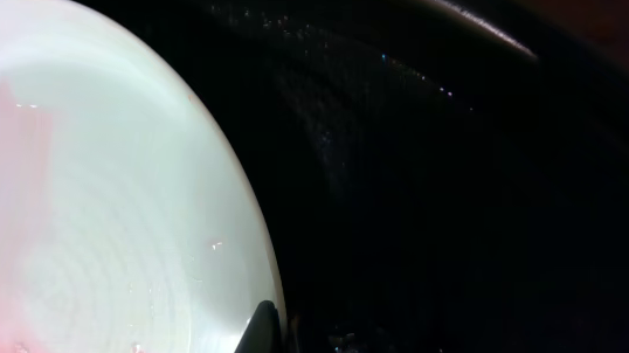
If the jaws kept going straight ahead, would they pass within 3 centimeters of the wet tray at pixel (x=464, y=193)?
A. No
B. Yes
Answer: A
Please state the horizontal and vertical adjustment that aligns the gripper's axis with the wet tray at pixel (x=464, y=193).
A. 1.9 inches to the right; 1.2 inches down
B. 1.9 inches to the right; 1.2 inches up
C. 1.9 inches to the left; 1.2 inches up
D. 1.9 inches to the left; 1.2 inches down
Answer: B
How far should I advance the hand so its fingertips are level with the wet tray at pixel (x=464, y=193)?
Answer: 0.5 inches.
